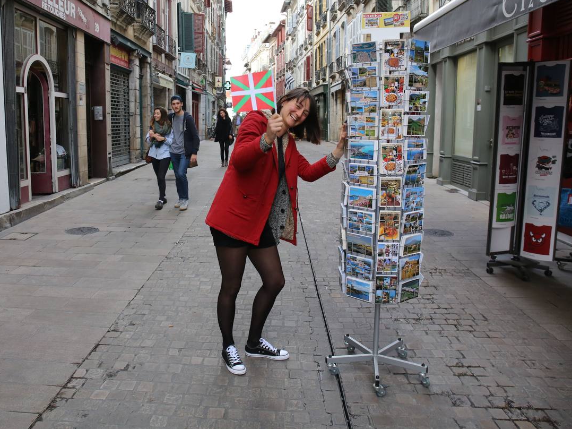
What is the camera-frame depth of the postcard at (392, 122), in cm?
304.9
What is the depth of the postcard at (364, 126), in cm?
309.6
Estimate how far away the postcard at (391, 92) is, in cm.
302.9
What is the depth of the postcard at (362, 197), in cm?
315.8
